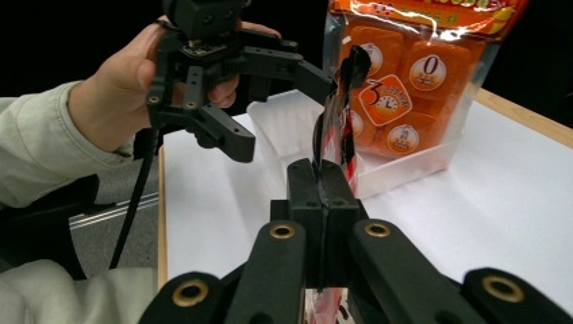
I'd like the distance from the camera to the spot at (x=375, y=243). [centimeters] 6.6 cm
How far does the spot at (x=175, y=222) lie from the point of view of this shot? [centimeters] 34.7 cm
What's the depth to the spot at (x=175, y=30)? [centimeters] 22.4 cm
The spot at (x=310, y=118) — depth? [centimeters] 40.1 cm
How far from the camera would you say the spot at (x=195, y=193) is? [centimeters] 38.1 cm
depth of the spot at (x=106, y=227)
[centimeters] 129.8 cm
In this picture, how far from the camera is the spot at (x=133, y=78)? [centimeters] 22.2 cm
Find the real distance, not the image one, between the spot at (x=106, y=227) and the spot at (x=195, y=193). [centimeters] 117.0 cm
